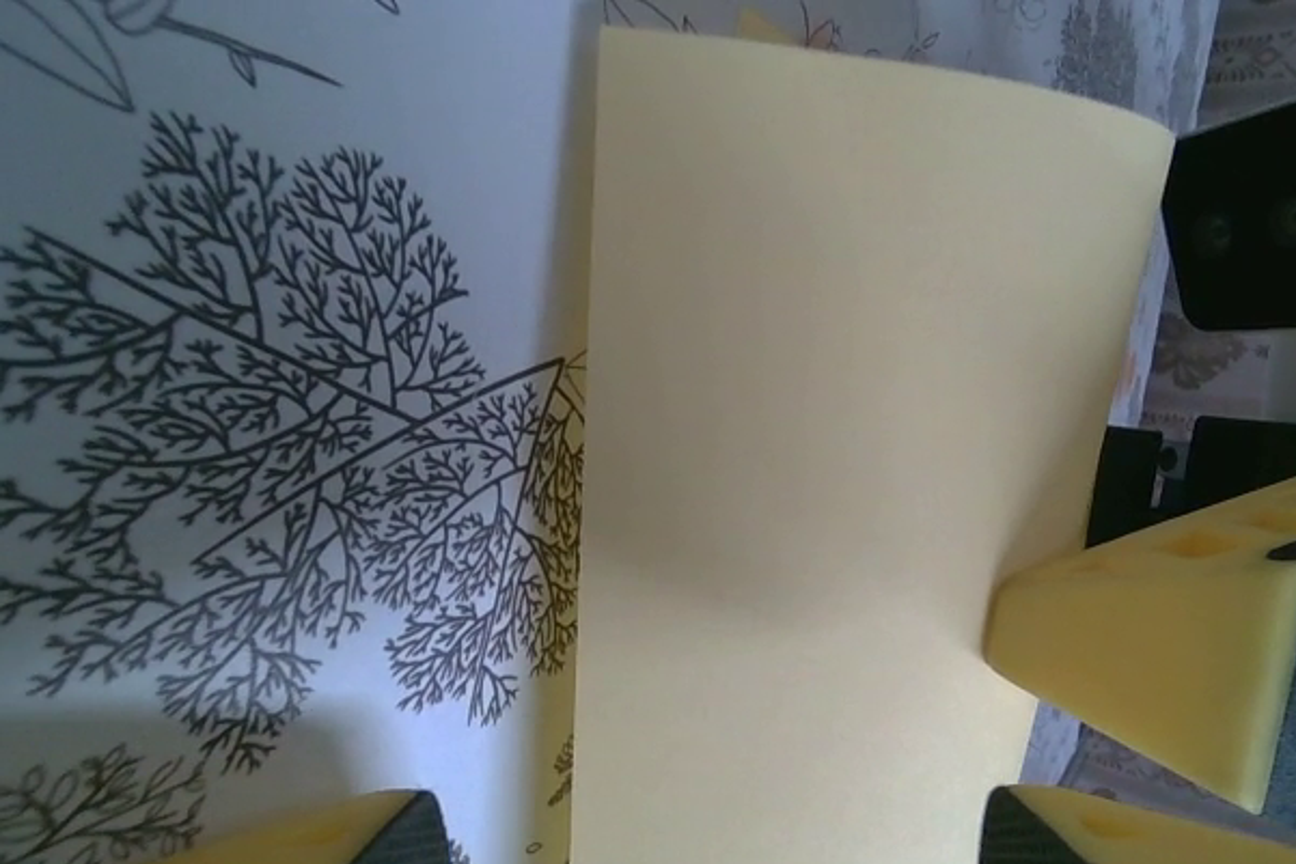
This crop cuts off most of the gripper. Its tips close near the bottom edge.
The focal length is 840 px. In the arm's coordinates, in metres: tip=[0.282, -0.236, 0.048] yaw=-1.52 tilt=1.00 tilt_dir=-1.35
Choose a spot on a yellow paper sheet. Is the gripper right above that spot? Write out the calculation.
Yellow paper sheet: pixel (870, 263)
Spot straight below the gripper: (495, 737)
Gap right in the picture ~ 0.042 m
Gap up in the picture ~ 0.060 m
Picture right, in the arm's axes = (cos(yaw), sin(yaw)) = (cos(-1.52), sin(-1.52)) = (0.051, -0.999)
Picture up, in the arm's axes = (-sin(yaw), cos(yaw)) = (0.999, 0.051)
Move = gap right * picture right + gap up * picture up = 0.042 * (0.051, -0.999) + 0.060 * (0.999, 0.051) = (0.062, -0.039) m
Goal = tip + move = (0.282, -0.236) + (0.062, -0.039) = (0.344, -0.275) m
Length of the move = sqrt(0.062**2 + (-0.039)**2) = 0.073 m
Lined up (within 0.02 m)? 0.073 >= 0.02, so no
